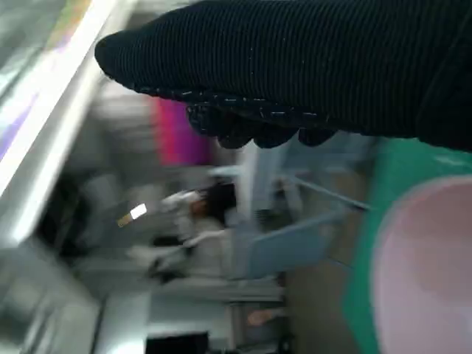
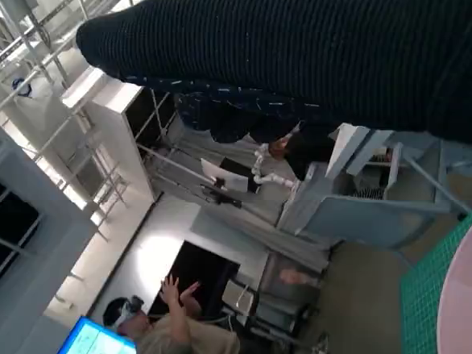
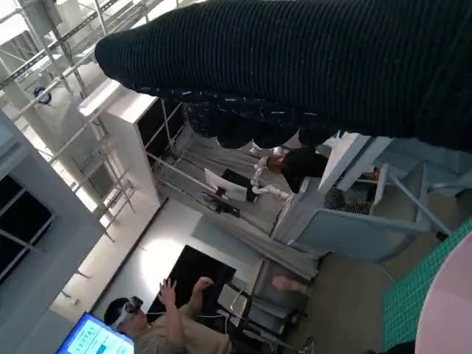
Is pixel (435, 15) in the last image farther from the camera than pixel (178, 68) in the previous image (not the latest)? no
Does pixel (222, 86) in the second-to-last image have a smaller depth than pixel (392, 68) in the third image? no
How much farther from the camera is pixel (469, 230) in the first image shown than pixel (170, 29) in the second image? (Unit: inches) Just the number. 5.1
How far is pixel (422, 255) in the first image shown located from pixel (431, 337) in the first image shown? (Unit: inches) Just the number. 2.5
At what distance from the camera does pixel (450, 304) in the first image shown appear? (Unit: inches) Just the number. 9.3
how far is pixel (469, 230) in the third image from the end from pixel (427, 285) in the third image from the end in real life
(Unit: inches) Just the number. 2.3
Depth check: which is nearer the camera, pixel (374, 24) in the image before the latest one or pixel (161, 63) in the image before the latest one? pixel (374, 24) in the image before the latest one
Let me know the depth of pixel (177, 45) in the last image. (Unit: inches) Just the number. 3.0
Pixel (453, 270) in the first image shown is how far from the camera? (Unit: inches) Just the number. 9.1
